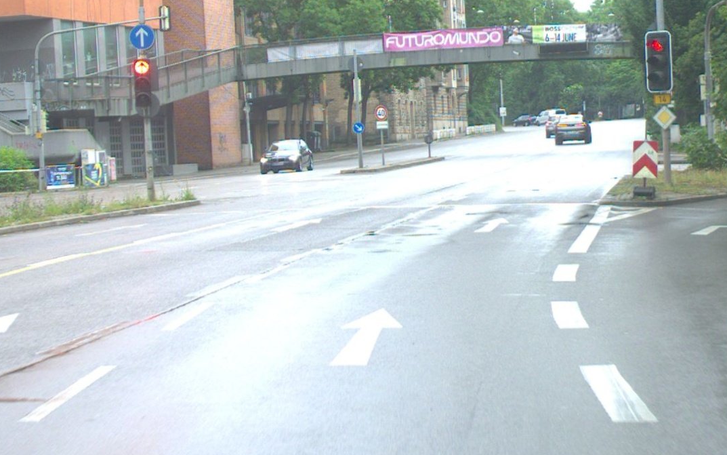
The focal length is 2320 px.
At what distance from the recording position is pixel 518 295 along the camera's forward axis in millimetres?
22052

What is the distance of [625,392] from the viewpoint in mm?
13893

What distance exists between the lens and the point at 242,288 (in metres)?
23.5

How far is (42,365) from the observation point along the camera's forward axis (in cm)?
1583

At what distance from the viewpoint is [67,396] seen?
13832mm

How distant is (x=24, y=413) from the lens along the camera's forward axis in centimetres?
1292

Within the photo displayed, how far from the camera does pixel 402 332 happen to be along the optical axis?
60.0 feet

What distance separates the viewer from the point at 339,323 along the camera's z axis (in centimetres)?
1897

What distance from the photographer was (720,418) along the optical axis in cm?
1249
